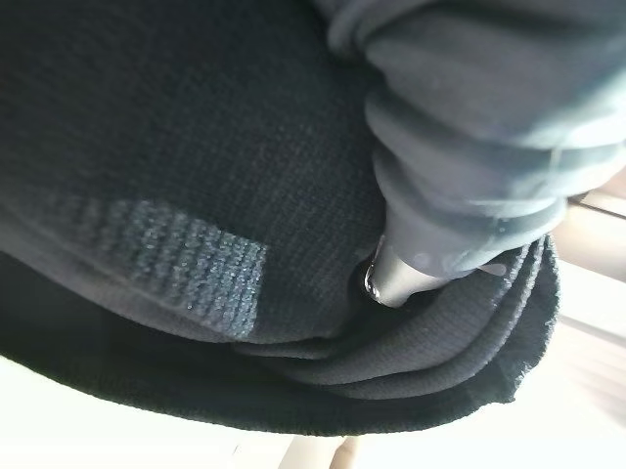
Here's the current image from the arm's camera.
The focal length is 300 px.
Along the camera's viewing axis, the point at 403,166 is 6.0 cm out.
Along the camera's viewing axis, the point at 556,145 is 5.0 cm out.
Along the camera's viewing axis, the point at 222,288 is 6.5 cm out.
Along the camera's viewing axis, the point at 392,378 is 8.7 cm out.
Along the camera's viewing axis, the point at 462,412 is 8.9 cm out.
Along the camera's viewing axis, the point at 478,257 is 6.4 cm out.
